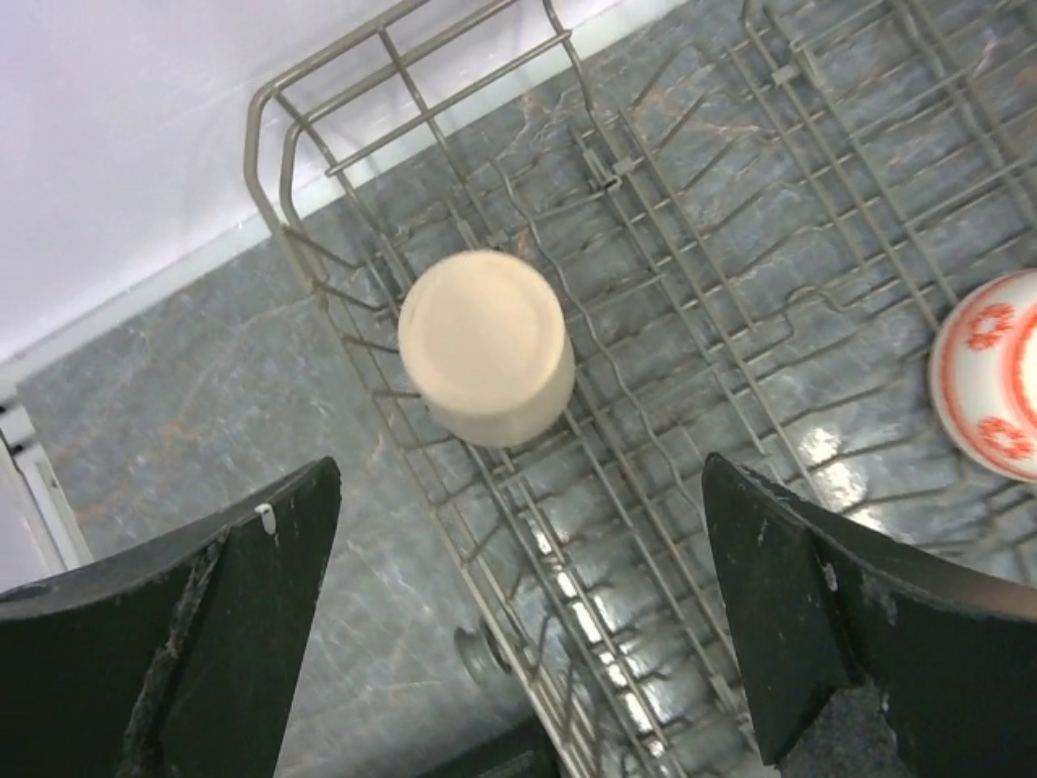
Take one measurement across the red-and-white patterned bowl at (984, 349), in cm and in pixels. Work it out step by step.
True size ≈ 9.2 cm
Edge pixels: (983, 287), (983, 464)
Size in pixels = 464 - 287 = 177 px
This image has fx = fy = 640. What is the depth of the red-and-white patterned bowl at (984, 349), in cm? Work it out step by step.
Distance from the camera = focal length * true size / size in pixels = 640 * 9.2 / 177 = 33.3 cm
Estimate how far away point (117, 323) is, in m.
0.403
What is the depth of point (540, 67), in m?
0.380
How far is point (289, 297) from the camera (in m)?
0.390
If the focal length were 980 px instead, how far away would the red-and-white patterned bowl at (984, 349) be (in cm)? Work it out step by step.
Distance from the camera = focal length * true size / size in pixels = 980 * 9.2 / 177 = 50.9 cm
